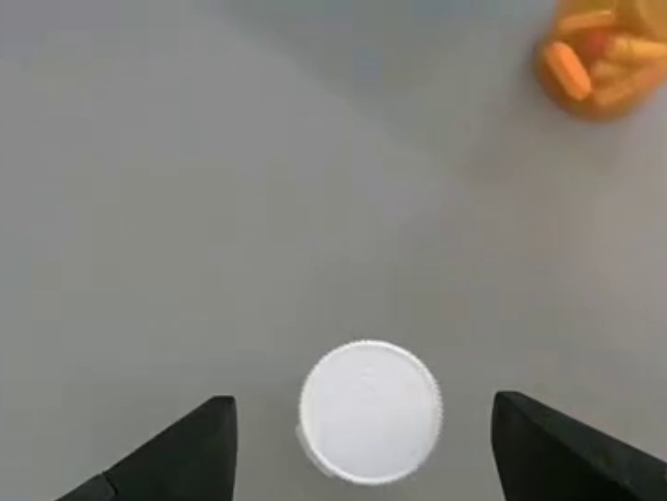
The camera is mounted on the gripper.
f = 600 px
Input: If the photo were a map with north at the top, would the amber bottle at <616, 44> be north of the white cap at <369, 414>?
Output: yes
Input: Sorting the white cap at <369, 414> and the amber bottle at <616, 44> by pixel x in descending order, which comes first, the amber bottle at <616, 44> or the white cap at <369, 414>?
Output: the amber bottle
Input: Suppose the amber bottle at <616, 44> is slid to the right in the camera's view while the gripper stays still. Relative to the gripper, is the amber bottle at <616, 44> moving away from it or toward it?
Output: away from it
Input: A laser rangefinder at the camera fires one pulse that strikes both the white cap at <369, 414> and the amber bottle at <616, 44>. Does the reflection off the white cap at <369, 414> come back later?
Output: no
